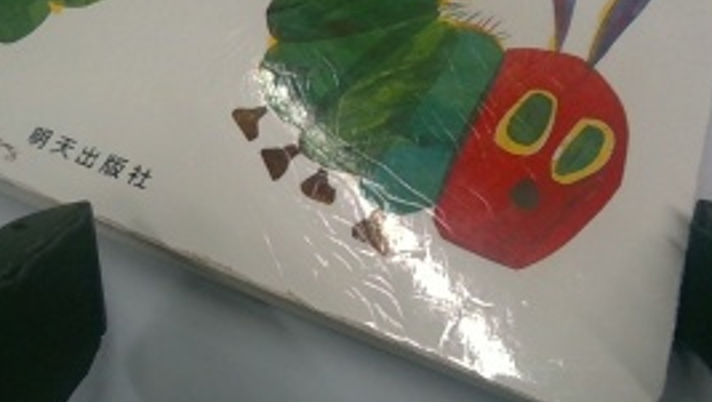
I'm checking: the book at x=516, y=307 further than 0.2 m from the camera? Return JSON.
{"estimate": false}
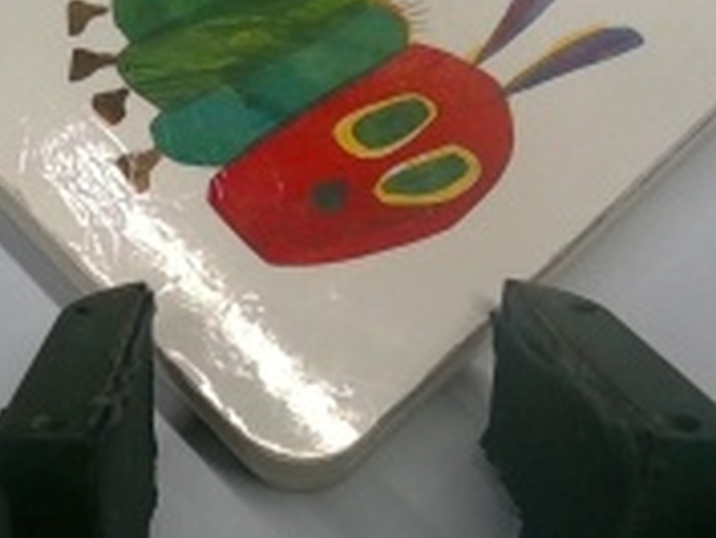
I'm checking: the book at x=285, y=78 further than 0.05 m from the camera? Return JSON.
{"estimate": true}
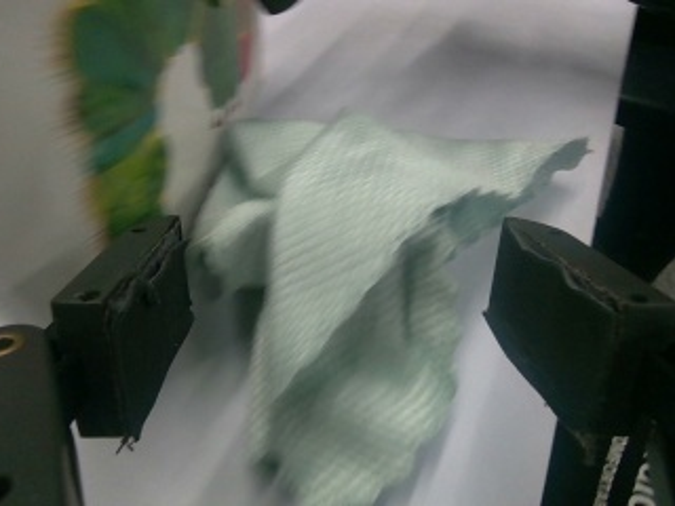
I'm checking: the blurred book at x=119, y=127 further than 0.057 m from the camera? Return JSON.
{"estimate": true}
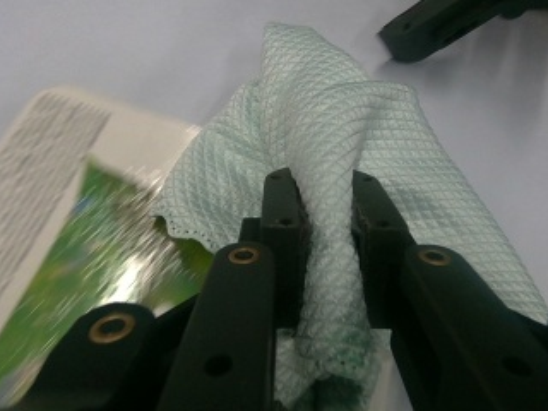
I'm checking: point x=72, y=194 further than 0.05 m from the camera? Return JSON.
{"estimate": true}
